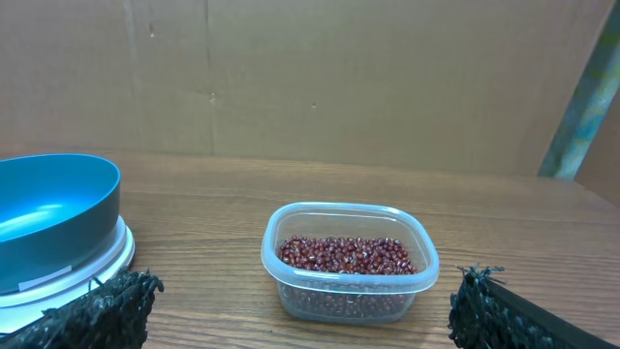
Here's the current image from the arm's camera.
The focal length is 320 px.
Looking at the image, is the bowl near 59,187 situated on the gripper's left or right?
left
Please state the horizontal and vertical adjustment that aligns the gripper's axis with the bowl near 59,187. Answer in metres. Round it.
0.28 left, 0.09 down
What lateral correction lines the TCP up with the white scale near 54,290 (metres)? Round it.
0.22 left
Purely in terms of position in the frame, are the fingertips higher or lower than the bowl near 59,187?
lower
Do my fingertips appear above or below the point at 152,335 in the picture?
above
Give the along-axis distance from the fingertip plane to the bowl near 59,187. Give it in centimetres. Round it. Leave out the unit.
24
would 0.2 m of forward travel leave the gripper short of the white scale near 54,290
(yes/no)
no
